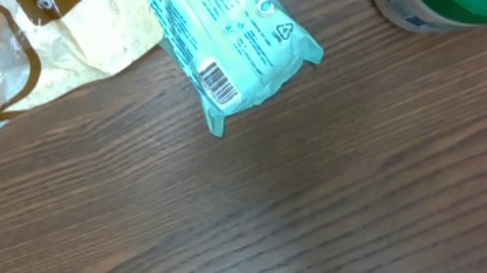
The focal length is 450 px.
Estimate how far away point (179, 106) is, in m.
0.284
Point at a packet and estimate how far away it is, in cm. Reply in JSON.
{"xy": [239, 47], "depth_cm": 25.1}
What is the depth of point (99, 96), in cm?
28.9
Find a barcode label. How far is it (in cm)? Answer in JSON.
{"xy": [218, 84], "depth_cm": 25.9}
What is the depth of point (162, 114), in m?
0.286
